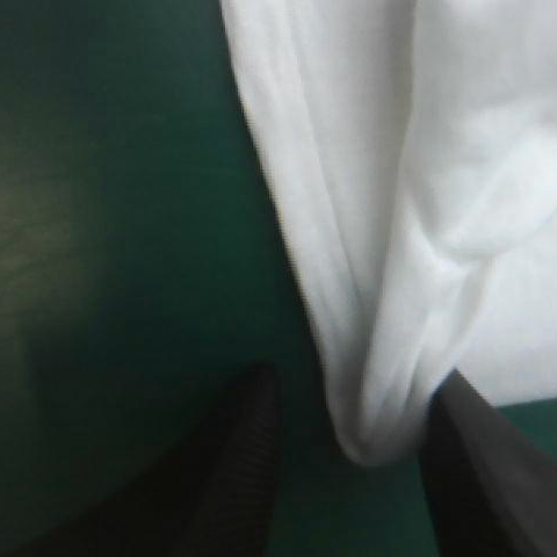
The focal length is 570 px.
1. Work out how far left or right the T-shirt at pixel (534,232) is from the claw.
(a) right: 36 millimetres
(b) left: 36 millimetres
a
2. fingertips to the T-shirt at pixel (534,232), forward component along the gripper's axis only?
5 millimetres
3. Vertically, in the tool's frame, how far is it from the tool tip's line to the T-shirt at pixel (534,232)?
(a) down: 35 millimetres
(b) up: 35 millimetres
b
